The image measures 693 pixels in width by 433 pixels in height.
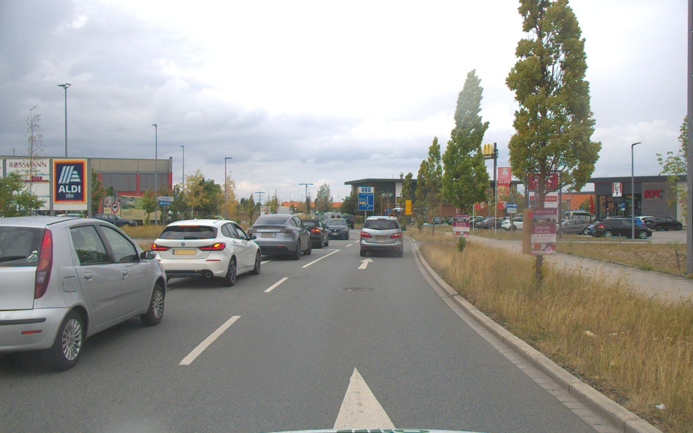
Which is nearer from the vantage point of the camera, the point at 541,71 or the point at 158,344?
the point at 158,344

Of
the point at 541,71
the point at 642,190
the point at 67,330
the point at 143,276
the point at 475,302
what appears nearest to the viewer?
the point at 67,330

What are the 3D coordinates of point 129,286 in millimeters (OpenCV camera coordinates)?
(-2688, 845, 7016)

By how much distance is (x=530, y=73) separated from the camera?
10877 mm

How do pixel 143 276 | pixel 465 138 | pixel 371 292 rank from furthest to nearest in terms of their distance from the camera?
pixel 465 138 > pixel 371 292 > pixel 143 276

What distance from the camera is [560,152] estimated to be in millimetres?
10662

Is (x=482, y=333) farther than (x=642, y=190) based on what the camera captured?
No

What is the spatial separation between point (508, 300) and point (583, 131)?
10.7 ft

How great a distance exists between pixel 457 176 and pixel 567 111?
11.7 metres

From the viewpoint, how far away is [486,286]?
39.2 feet

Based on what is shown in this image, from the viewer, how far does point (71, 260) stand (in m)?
5.85

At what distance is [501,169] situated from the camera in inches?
2260

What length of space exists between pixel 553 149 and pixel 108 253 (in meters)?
7.78

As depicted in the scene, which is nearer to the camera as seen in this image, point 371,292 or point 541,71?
point 541,71

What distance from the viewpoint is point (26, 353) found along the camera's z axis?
17.6 feet

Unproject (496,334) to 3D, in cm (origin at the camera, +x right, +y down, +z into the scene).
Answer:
(196, 157, 788)

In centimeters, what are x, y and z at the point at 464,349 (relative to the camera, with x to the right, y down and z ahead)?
(137, 159, 711)

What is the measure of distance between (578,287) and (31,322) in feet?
29.4

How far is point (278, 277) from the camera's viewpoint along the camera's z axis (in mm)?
15031

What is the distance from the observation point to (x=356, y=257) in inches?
907

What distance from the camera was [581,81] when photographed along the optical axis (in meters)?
10.8

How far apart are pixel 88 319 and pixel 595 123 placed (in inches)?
359

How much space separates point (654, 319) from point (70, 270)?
7.23 m
